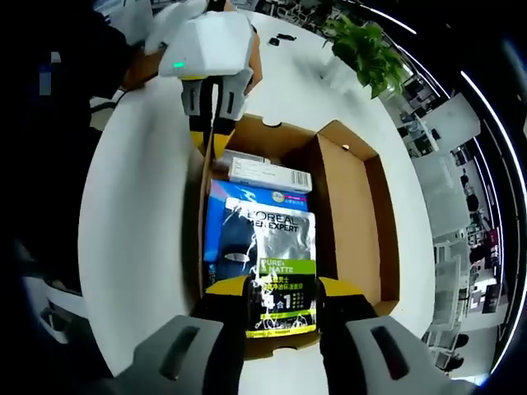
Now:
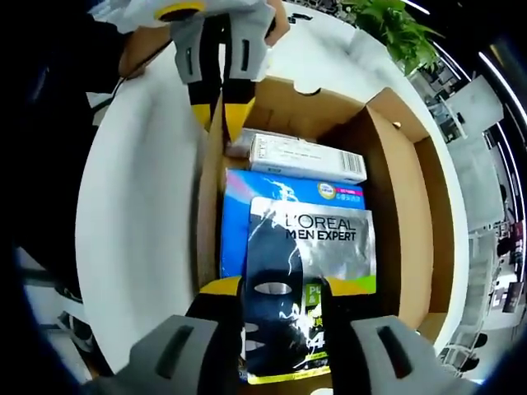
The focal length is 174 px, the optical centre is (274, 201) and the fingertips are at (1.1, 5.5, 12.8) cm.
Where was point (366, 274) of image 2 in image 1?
[307, 258]
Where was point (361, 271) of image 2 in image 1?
[302, 255]
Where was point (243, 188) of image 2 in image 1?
[221, 191]
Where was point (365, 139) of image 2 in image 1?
[314, 160]
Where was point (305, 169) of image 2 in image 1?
[264, 182]
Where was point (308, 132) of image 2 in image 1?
[272, 153]
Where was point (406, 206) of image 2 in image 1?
[344, 213]
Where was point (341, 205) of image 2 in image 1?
[288, 207]
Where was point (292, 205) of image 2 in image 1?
[253, 204]
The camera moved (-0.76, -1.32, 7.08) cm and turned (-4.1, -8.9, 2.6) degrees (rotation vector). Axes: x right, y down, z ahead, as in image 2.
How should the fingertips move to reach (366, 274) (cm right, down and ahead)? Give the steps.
Match in image 1: (307, 258)
Lens distortion: too large to triangulate
Depth: about 13.5 cm
Right of the camera: about 8.6 cm
Down from the camera: about 6.9 cm
Offset = (right, down, depth) - fingertips = (8.6, 6.9, 13.5) - (1.1, 5.5, 12.8) = (7.5, 1.4, 0.7) cm
If I closed now, would that point be between the fingertips? no
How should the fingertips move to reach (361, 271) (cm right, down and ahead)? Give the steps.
Match in image 1: (302, 255)
Lens distortion: too large to triangulate
Depth: about 13.4 cm
Right of the camera: about 7.8 cm
Down from the camera: about 6.4 cm
Offset = (right, down, depth) - fingertips = (7.8, 6.4, 13.4) - (1.1, 5.5, 12.8) = (6.7, 0.9, 0.6) cm
If I closed now, would that point be between the fingertips? no
